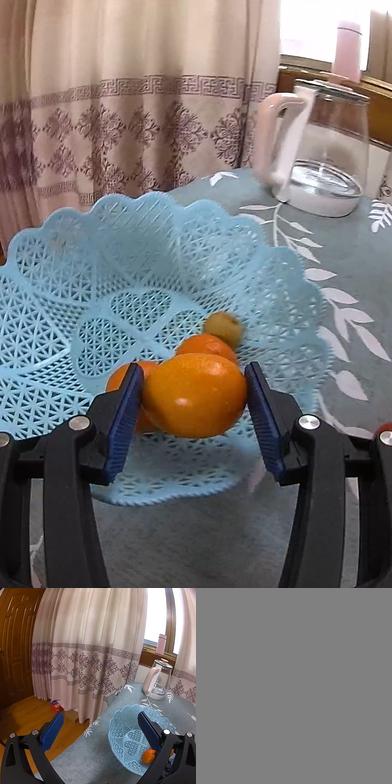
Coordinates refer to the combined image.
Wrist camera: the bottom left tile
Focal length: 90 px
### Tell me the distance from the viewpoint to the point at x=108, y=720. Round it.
27 cm.

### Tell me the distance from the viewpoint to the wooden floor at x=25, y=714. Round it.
100 cm.

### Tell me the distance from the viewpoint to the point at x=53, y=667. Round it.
101 cm.

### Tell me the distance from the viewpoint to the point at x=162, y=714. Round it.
31 cm.

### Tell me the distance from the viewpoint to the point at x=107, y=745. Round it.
20 cm.

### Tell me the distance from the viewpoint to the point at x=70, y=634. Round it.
77 cm.

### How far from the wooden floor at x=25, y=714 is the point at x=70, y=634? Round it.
122 cm.

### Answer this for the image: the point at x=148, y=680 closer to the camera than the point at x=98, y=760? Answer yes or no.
No.

